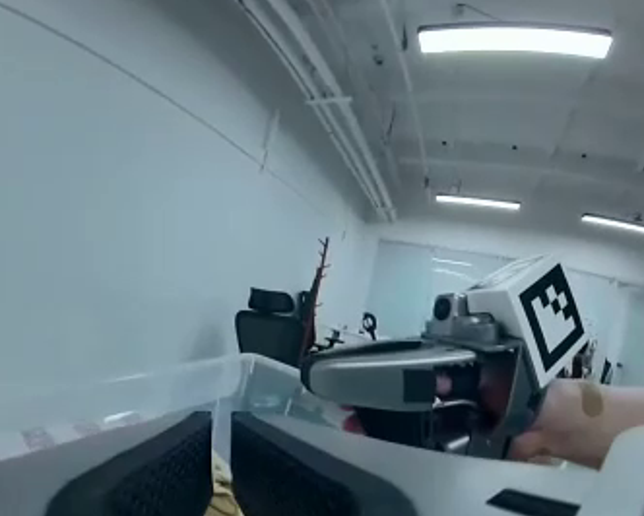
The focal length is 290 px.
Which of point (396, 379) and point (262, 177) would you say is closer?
point (396, 379)

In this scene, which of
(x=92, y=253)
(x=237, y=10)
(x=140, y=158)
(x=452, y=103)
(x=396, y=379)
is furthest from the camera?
(x=452, y=103)

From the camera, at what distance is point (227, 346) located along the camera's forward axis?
7.511 feet

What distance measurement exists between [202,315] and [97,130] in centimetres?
140.1

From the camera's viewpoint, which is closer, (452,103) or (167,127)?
(167,127)

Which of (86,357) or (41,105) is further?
(86,357)

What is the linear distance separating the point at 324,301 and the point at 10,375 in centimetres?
374.5

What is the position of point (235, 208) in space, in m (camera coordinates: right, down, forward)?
(-0.641, -0.387, 2.170)

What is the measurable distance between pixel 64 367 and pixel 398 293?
201.02 inches

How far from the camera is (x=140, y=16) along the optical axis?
1.159 metres

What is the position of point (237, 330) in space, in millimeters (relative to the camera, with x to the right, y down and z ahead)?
(-492, 445, 1695)

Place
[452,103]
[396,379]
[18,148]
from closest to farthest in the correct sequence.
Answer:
[396,379] → [18,148] → [452,103]

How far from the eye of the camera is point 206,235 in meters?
1.900

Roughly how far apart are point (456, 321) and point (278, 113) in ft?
9.040

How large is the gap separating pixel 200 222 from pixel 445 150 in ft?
13.746

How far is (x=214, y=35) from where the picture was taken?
5.622 ft

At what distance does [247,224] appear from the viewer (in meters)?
2.330

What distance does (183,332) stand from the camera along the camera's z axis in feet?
5.887

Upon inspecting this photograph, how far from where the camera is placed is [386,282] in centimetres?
554.3

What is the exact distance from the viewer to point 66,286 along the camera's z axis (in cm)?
101.1

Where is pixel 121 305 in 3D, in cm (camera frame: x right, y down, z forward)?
(-106.3, 26.1, 131.4)

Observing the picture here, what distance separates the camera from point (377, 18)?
8.075 feet

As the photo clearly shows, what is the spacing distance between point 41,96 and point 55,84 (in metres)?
0.090
